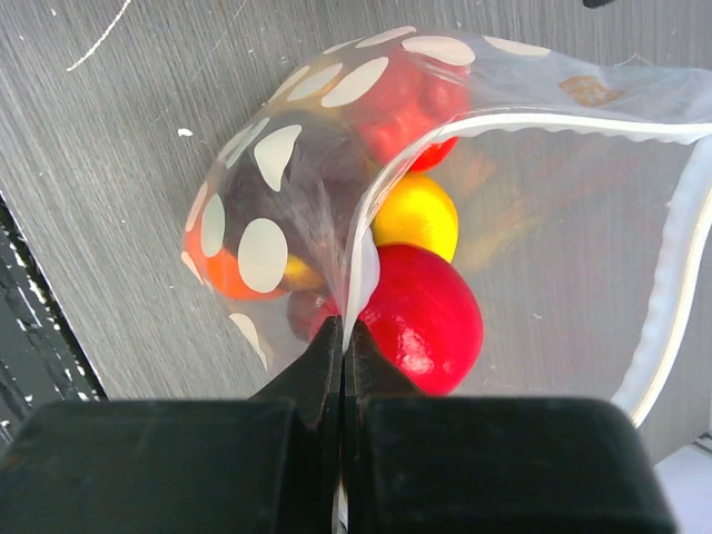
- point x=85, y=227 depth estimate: 11 inches
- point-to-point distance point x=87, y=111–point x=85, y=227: 3 inches
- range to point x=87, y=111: 11 inches
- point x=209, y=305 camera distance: 13 inches
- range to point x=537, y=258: 17 inches
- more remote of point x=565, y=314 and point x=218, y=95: Point x=565, y=314
